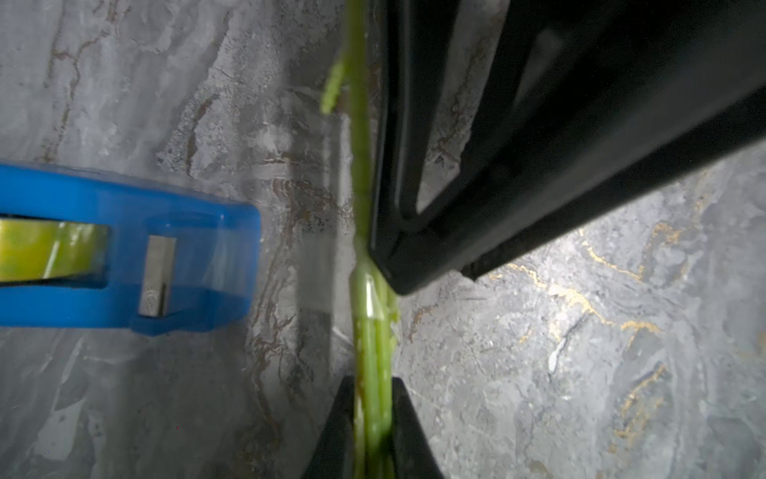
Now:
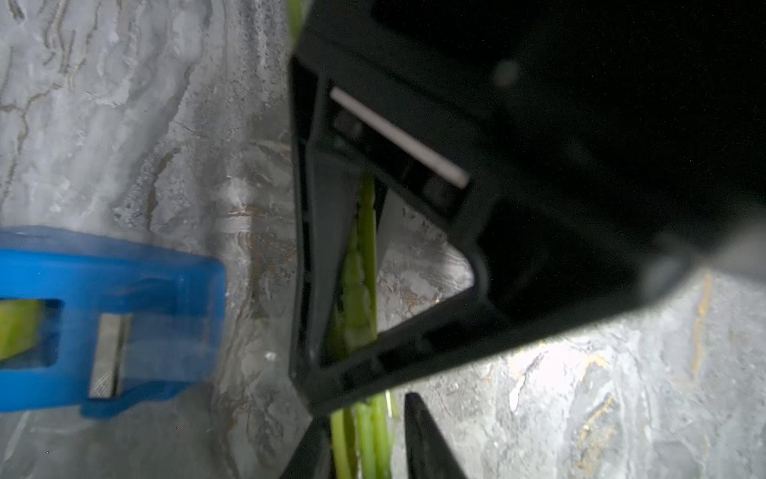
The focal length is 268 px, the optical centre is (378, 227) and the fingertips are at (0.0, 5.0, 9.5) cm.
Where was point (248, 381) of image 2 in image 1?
[281, 325]
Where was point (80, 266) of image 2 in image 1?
[128, 195]
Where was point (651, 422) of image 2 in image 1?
[707, 395]
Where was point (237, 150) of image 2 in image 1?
[274, 97]
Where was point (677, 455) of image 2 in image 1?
[735, 433]
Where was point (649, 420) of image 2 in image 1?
[705, 394]
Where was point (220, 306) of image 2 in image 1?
[254, 250]
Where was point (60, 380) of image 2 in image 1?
[110, 300]
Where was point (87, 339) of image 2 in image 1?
[135, 263]
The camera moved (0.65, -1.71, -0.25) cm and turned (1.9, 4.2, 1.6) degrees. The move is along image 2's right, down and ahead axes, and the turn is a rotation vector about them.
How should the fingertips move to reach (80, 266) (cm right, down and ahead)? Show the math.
Match in image 1: (128, 195)
Lens distortion: small, but non-square pixels can throw off triangulation
Depth ≈ 8.6 cm
Right of the camera = (x - centre x) × depth / focal length = (80 - 378) × 8.6 / 268 = -9.6 cm
Down from the camera = (y - centre y) × depth / focal length = (266 - 227) × 8.6 / 268 = 1.3 cm
Offset = (right, down, depth) - fingertips = (-9.6, 1.3, 8.6) - (0.0, 5.0, 9.5) = (-9.6, -3.7, -0.9) cm
Is that point where the fingertips would close? no
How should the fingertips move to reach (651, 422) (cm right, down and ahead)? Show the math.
Match in image 1: (707, 395)
Lens distortion: small
With the camera's turn undone = (707, 395) rotated by (-1.9, -4.2, -1.6) degrees = (672, 385)
Shift in y = 385 - 422 = -37 px
Pixels from centre = 385 - 227 = 158 px
Depth = (focal length × move down - pixels from centre × move ahead) / shift = (268 × (-1.71) - 158 × (-0.25)) / (-37) = (-458.28 - (-39.5)) / (-37) = -418.78 / (-37) = 11.3 cm
Right of the camera ≈ 11.5 cm
Down from the camera ≈ 7.7 cm
Offset = (right, down, depth) - fingertips = (11.5, 7.7, 11.3) - (0.0, 5.0, 9.5) = (11.5, 2.7, 1.8) cm
Is that point where the fingertips would close? no
